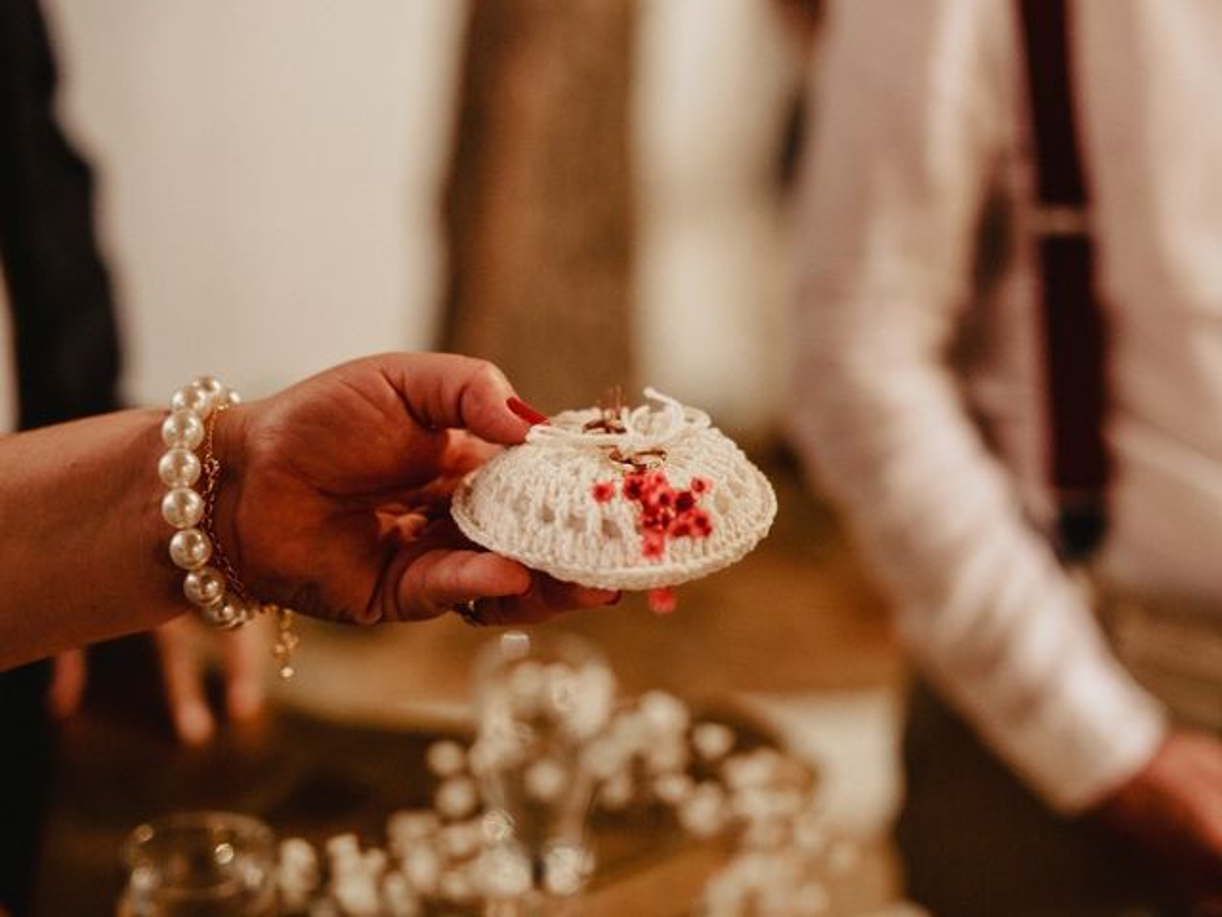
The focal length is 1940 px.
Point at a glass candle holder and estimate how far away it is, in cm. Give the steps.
Location: (541, 747)
Edge pixels: (535, 629), (550, 895)
Apparent span = √((550 - 535)² + (895 - 629)²) = 266 px
True span ≈ 10.9 cm
Depth = focal length · true span / apparent span = 1940 · 10.9 / 266 = 79.5 cm
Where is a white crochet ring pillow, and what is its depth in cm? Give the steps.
Location: (619, 499)
Edge pixels: (455, 503), (772, 495)
Apparent span = √((772 - 455)² + (503 - 495)²) = 317 px
True span ≈ 10.3 cm
Depth = focal length · true span / apparent span = 1940 · 10.3 / 317 = 63.0 cm
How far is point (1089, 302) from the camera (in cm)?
90.4
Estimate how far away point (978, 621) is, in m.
0.914
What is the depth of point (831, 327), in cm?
95.0
